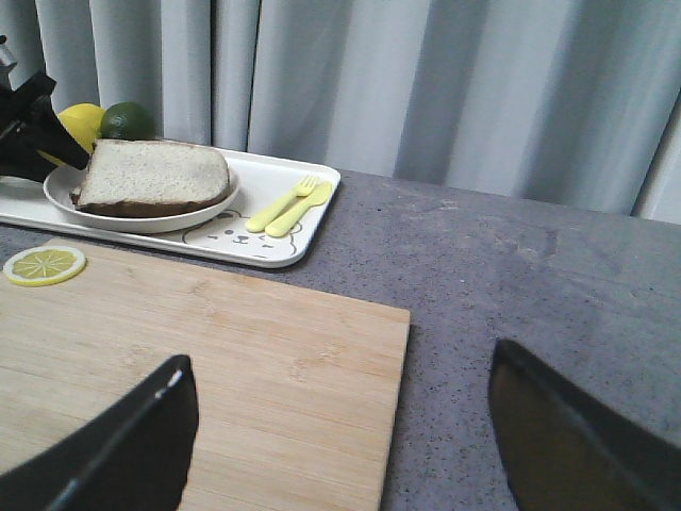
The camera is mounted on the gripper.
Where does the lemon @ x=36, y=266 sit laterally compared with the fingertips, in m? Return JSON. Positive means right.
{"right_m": -0.245}
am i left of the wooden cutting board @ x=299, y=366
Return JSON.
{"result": false}
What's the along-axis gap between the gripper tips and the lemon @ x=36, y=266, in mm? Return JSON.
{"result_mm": 289}
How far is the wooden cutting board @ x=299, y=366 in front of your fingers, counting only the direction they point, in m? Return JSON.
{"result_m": 0.207}
